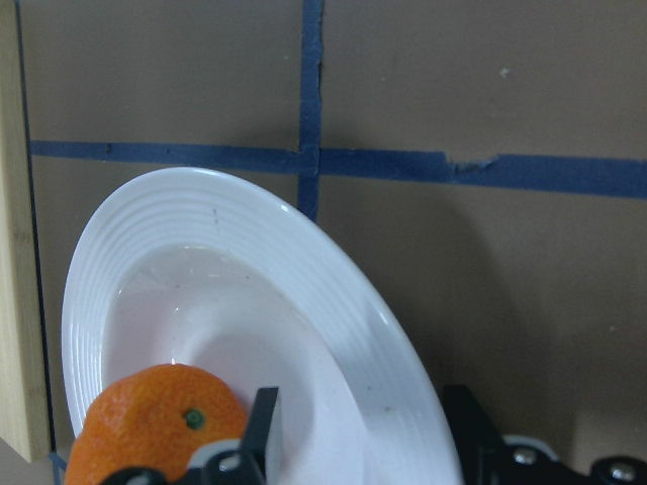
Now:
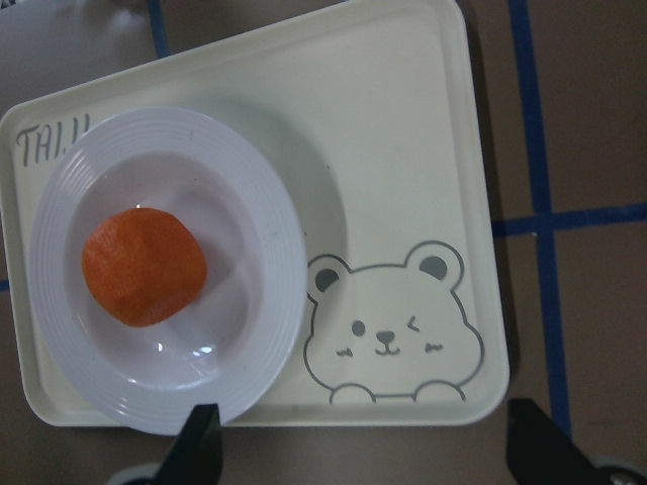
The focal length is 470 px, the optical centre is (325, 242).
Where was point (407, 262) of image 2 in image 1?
out of view
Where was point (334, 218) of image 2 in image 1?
out of view
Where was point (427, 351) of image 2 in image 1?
out of view
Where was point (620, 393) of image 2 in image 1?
out of view
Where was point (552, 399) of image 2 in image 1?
out of view
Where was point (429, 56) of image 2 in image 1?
out of view
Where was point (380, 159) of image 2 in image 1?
out of view
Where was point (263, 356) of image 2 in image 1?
out of view
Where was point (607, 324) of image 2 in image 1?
out of view
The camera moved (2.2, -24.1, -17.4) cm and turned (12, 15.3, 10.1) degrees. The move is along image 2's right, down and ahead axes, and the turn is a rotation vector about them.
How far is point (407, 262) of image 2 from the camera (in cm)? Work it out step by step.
In image 1: out of view, so can't triangulate
Depth by eye ≈ 29.1 cm
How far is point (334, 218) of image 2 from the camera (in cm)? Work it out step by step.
In image 1: out of view, so can't triangulate
Depth by eye ≈ 30.6 cm
